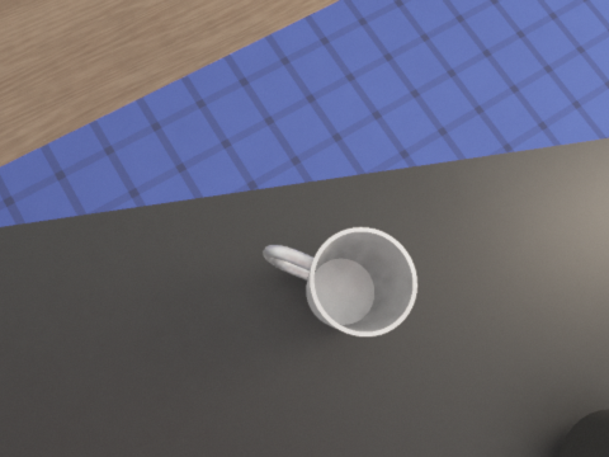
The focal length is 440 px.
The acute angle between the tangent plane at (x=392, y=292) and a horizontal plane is 85 deg.
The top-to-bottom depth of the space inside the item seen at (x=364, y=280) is 7.7cm.
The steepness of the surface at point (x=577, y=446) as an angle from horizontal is 90 deg.
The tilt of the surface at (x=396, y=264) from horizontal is 86 deg.
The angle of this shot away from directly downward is 15 deg.
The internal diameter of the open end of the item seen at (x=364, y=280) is 6.7cm.
